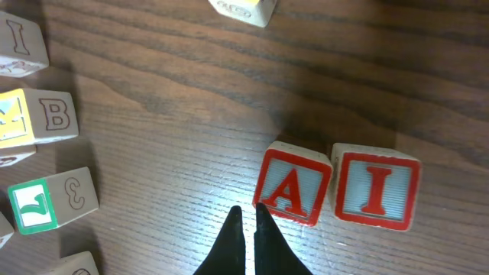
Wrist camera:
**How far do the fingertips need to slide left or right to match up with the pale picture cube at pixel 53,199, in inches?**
left by 4 in

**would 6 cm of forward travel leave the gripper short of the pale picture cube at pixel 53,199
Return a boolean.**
false

